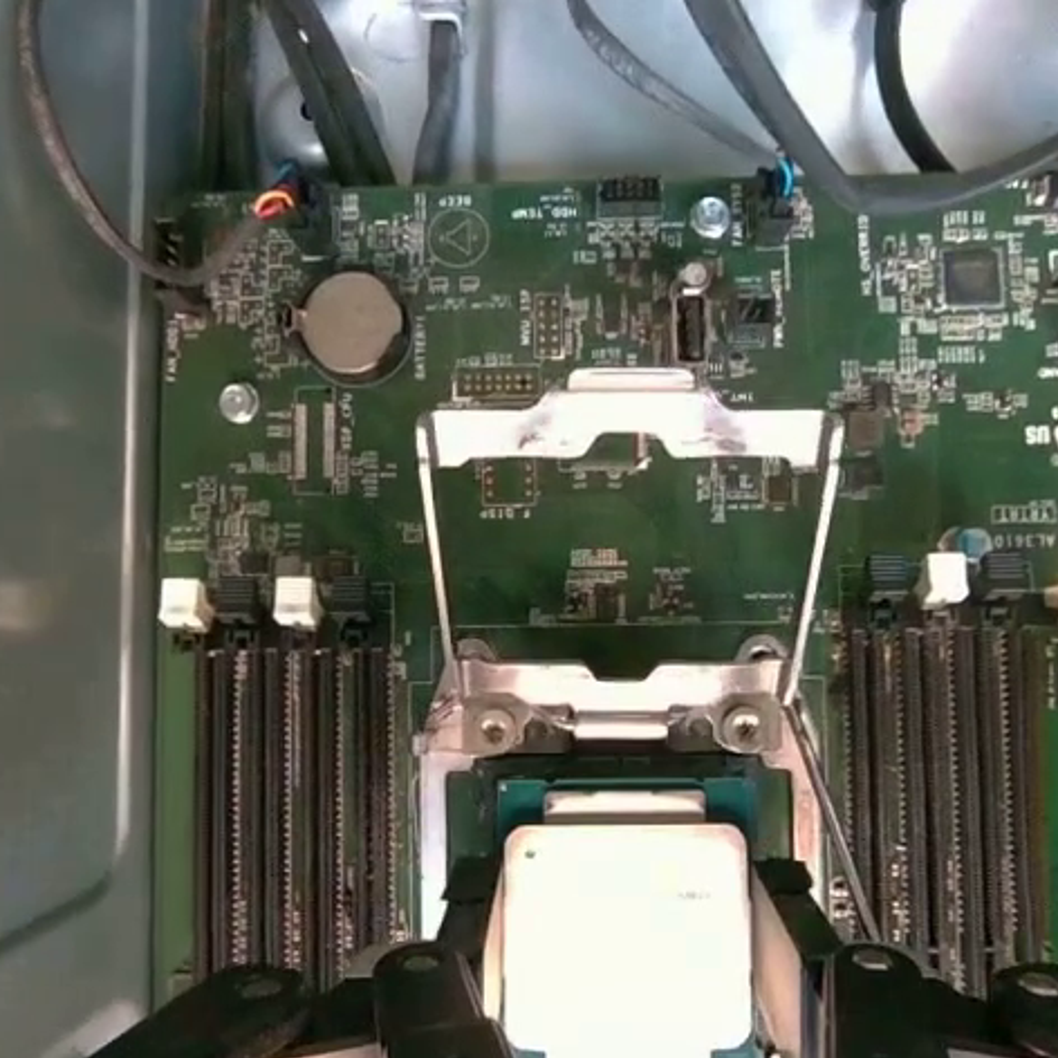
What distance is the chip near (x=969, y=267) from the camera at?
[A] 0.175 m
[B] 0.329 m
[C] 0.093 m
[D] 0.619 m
A
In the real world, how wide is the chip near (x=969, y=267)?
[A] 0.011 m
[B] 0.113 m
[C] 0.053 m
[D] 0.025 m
A
